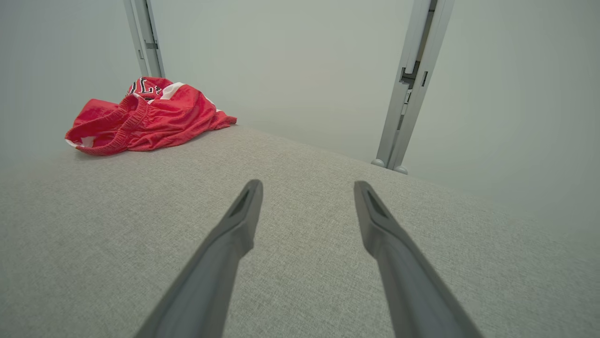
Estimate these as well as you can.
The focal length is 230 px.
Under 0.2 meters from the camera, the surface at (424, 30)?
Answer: no
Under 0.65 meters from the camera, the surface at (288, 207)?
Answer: yes
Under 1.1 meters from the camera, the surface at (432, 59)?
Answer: yes
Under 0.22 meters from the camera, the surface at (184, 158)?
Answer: no
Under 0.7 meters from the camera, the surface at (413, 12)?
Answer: yes
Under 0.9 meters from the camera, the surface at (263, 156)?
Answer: yes
